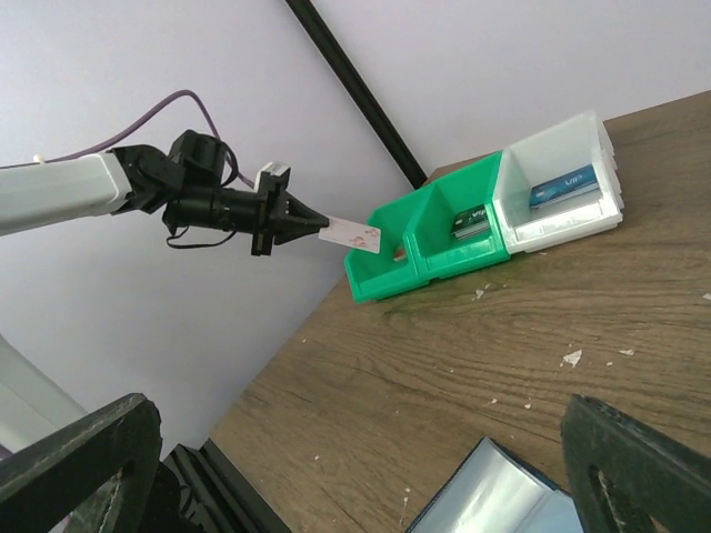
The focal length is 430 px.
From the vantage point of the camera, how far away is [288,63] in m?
0.85

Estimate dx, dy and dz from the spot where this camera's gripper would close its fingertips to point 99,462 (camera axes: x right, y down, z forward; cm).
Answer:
(-4.5, -0.1, -2.2)

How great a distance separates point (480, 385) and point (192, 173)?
1.384 ft

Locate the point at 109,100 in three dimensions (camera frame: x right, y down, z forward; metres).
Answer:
(-0.383, -0.261, 0.674)

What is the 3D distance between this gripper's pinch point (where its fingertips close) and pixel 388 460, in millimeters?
357

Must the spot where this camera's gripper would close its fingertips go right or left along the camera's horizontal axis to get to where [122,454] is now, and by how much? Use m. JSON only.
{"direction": "left", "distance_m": 0.045}

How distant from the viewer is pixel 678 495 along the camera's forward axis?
61 mm

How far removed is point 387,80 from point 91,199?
0.63 m

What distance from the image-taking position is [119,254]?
67.9cm

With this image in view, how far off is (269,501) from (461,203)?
48.7 cm

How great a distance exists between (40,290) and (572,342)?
0.69 m

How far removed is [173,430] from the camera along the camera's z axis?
2.356 ft

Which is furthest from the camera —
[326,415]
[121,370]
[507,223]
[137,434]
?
[121,370]

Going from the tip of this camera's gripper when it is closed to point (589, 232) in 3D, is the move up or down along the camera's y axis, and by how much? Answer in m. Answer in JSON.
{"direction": "up", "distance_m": 0.071}

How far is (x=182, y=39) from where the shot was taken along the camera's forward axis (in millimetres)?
739

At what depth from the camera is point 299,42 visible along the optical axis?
86.4cm

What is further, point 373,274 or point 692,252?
point 373,274

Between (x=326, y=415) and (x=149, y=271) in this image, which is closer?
(x=326, y=415)

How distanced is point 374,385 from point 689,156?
442 millimetres

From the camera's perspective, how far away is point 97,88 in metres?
0.67

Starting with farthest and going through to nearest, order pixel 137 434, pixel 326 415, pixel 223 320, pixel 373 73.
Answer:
pixel 373 73 > pixel 223 320 > pixel 326 415 > pixel 137 434

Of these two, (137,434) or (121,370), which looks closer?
(137,434)

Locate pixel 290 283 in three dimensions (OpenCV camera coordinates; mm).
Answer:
(-122, 33, 841)

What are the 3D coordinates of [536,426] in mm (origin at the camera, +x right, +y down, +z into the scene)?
(148, 130, 348)

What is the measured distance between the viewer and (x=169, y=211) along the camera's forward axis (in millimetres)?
536

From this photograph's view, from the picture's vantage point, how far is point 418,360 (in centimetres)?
50.4

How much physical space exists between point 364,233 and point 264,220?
14.4cm
